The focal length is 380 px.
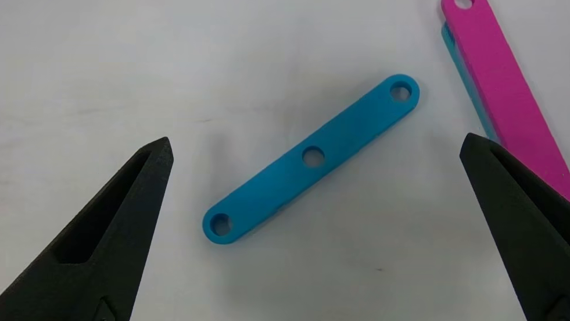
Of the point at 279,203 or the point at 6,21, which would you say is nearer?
the point at 279,203

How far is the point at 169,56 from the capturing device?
0.641ft

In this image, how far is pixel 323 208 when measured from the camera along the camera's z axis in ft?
0.559

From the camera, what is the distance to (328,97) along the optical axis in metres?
0.183

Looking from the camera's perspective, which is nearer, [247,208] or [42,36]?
[247,208]

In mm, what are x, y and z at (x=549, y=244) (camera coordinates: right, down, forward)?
(59, 19, 83)

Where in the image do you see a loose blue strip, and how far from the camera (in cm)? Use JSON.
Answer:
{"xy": [314, 156], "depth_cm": 17.2}

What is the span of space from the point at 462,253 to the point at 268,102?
11.1cm

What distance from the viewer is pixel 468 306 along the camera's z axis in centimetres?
15.6

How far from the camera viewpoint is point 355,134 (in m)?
0.169

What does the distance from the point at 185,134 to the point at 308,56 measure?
72 mm

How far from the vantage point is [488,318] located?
154 mm

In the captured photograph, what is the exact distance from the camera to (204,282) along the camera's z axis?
167mm

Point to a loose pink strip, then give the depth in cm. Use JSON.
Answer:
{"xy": [499, 85], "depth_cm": 16.4}

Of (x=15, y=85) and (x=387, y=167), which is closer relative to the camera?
(x=387, y=167)

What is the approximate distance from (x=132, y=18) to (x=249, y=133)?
0.092m

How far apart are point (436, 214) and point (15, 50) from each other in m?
0.231

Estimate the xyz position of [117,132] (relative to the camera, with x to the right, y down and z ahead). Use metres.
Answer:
(-0.083, -0.014, 0.188)

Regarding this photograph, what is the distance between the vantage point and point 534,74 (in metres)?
0.177
